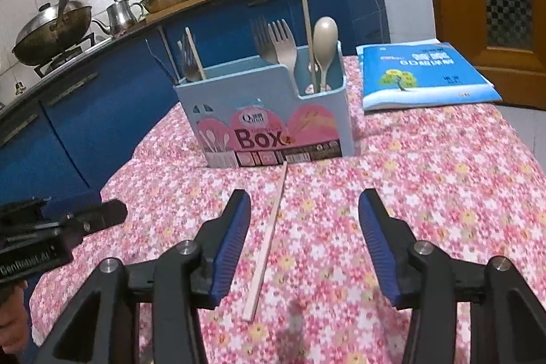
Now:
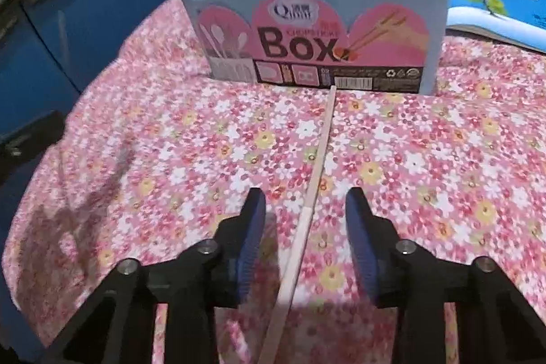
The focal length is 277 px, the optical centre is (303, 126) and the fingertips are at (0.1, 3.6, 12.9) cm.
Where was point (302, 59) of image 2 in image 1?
[264, 147]
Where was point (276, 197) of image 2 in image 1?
[252, 225]
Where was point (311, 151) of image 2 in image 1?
[272, 199]
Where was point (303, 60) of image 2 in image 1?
[264, 148]
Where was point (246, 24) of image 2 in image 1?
[227, 128]
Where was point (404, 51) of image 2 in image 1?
[323, 131]
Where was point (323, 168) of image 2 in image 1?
[279, 206]
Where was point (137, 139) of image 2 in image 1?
[159, 207]
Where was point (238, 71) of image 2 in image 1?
[225, 160]
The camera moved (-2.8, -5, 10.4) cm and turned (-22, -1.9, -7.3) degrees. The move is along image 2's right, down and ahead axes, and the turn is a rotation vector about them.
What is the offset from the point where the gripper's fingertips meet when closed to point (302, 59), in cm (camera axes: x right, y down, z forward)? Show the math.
Match in image 1: (264, 147)
Lens distortion: small
Corrected for the turn = (264, 147) rotated by (22, 1.9, 7.3) degrees = (276, 33)
Shift in x = 276 − 302 = -26 px
Pixels from centre = 276 − 303 = -27 px
Depth = (focal length × move right − pixels from centre × move ahead) / shift = (277 × (-2.8) − (-27) × 10.4) / (-26) = (-775.6 − (-280.8)) / (-26) = -494.8 / (-26) = 19.0 cm
Right of the camera = (x − centre x) × depth / focal length = (302 − 303) × 19.0 / 277 = -0.1 cm
Down from the camera = (y − centre y) × depth / focal length = (59 − 126) × 19.0 / 277 = -4.6 cm
From the fingertips = (right, down, depth) − fingertips = (-0.1, -4.6, 19.0) − (0.1, 3.6, 12.9) = (-0.2, -8.2, 6.1) cm
Would closing now pinch that exact spot? no
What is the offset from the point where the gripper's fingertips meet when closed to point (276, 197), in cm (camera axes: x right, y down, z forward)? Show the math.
Match in image 1: (252, 225)
Lens distortion: too large to triangulate
Depth by eye ≈ 14.9 cm
Right of the camera ≈ -1.5 cm
Down from the camera ≈ 4.0 cm
From the fingertips = (right, down, depth) − fingertips = (-1.5, 4.0, 14.9) − (0.1, 3.6, 12.9) = (-1.6, 0.4, 2.0) cm
Would closing now pinch that exact spot? no
